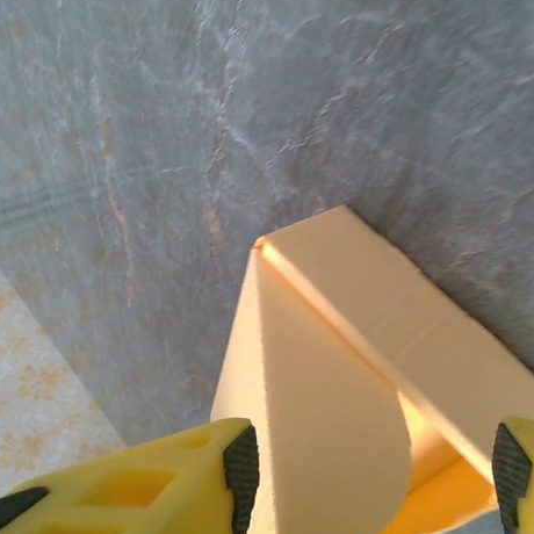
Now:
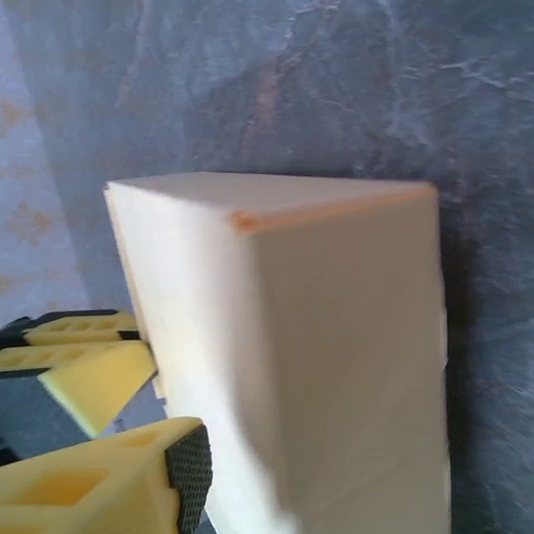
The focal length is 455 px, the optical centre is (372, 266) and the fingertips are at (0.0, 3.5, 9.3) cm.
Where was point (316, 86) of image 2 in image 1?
[234, 201]
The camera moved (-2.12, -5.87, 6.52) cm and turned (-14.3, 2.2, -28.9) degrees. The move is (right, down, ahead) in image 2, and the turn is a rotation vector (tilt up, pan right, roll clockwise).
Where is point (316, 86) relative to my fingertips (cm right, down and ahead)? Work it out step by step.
Same point in image 1: (234, 201)
Lens distortion: small
Without the rotation = (234, 201) rotated by (14.3, -2.2, 28.9) degrees = (286, 10)
Parallax in y = 10 - 86 = -76 px
Pixels from centre = 10 - 266 = -256 px
Depth = (focal length · move down - pixels from centre · move ahead) / parallax = (455 · (-5.87) - (-256) · 6.52) / (-76) = (-2670.85 - (-1669.12)) / (-76) = -1001.73 / (-76) = 13.2 cm
Right of the camera = (x - centre x) · depth / focal length = (316 - 372) · 13.2 / 455 = -1.6 cm
Down from the camera = (y - centre y) · depth / focal length = (86 - 266) · 13.2 / 455 = -5.2 cm
Offset = (right, down, depth) - fingertips = (-1.6, -5.2, 13.2) - (0.0, 3.5, 9.3) = (-1.6, -8.7, 3.9) cm
Between the fingers? no
